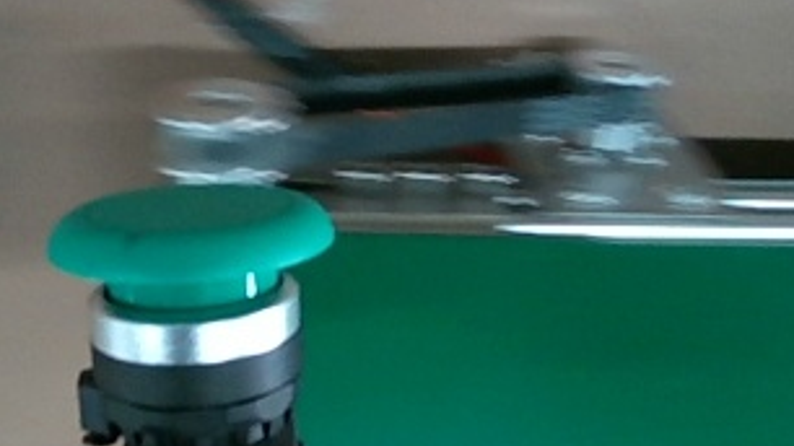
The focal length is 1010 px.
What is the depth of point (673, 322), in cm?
24.7
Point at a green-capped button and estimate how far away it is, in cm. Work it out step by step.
Position in the image: (175, 250)
Endpoints: (50, 250), (323, 250)
Size in the image = 323 - 50 = 273 px
Actual size ≈ 3.7 cm
Depth = focal length · actual size / size in the image = 1010 · 3.7 / 273 = 13.7 cm
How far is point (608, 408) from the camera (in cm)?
26.0
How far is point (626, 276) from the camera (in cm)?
24.1
